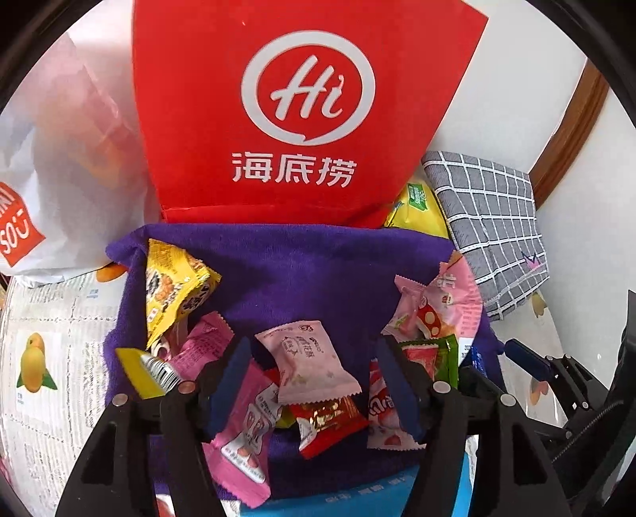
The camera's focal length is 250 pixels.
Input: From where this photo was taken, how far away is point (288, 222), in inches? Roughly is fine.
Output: 9
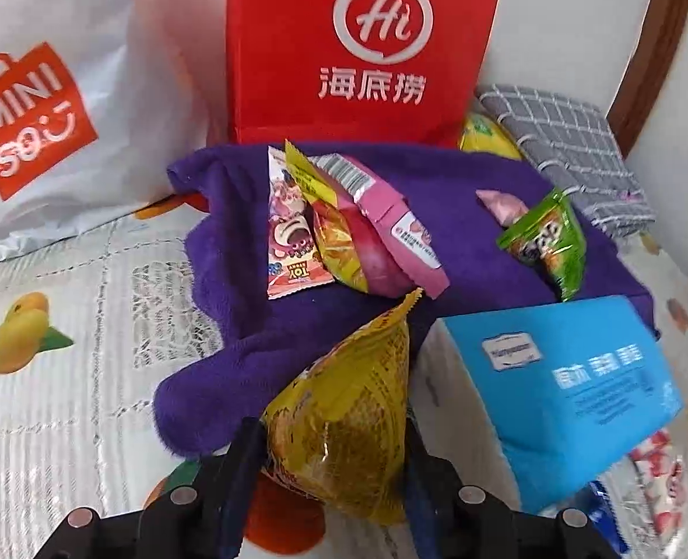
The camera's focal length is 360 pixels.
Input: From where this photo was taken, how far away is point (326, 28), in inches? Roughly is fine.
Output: 9
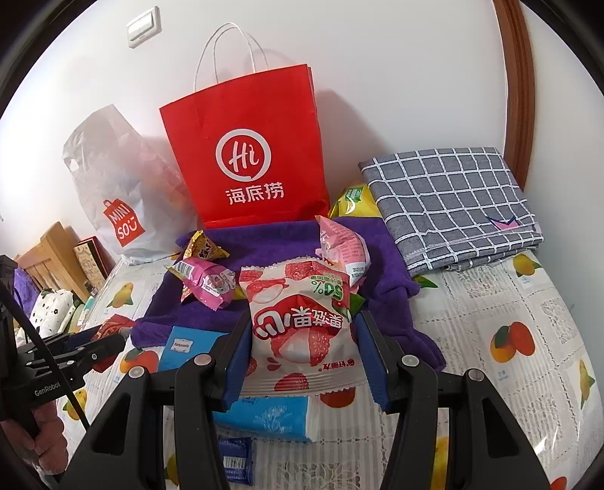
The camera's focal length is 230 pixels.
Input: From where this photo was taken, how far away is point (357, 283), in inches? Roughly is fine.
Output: 10
